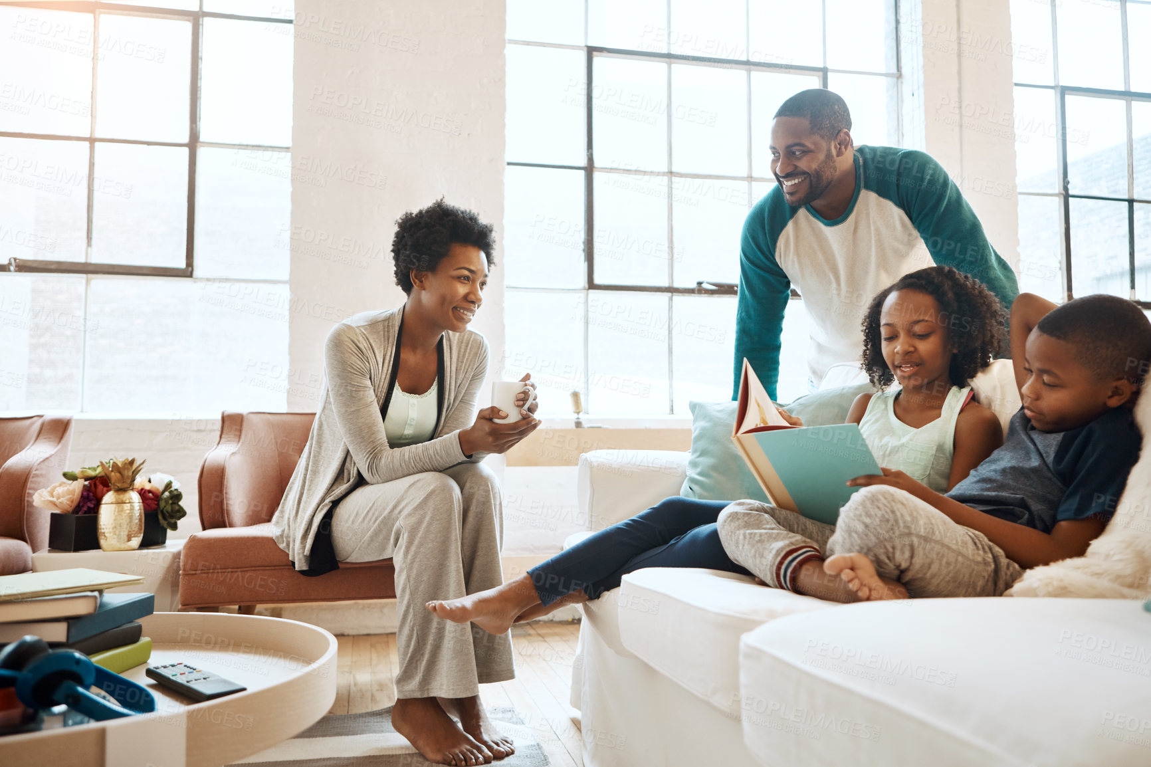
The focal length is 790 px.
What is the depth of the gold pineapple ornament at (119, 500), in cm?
224.4
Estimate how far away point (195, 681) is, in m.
0.95
